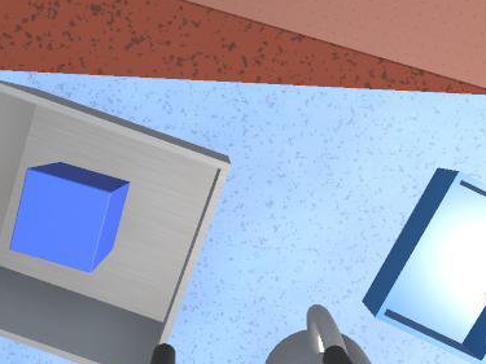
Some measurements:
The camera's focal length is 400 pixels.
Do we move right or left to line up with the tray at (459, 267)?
right

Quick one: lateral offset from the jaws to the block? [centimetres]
left 8.8

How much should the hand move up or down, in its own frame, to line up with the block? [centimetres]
up 4.1

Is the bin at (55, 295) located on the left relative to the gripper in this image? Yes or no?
yes

